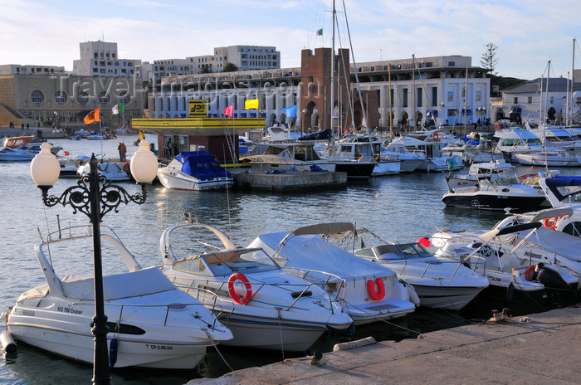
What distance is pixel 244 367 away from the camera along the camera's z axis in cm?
1248

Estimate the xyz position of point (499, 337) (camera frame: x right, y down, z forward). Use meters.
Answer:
(3.74, 2.59, 12.09)

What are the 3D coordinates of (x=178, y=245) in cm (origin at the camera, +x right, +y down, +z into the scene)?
(-399, 189, 2416)

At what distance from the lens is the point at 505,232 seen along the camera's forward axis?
17.3m

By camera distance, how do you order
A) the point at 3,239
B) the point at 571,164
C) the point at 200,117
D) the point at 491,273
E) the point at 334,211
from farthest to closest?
the point at 571,164 → the point at 200,117 → the point at 334,211 → the point at 3,239 → the point at 491,273

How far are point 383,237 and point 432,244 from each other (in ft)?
22.0

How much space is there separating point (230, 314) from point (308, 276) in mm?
2492

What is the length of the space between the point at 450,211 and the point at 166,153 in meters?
24.1

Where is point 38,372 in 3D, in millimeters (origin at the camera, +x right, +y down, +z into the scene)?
(-4611, 3289, 12359)

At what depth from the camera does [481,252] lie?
17750 mm

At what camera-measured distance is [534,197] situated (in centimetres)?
3178

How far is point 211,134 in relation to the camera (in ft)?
153

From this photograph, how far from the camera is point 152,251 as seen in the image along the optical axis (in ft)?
76.6

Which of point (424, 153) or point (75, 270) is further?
point (424, 153)

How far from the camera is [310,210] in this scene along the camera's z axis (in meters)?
33.9

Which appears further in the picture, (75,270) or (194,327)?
(75,270)

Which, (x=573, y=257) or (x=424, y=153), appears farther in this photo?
(x=424, y=153)

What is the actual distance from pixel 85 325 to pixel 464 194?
2470cm

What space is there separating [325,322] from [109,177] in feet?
115

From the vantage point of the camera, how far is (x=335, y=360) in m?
10.8

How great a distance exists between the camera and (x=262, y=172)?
4441cm

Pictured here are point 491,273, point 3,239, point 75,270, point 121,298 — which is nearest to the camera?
point 121,298

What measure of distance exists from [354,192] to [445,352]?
100ft
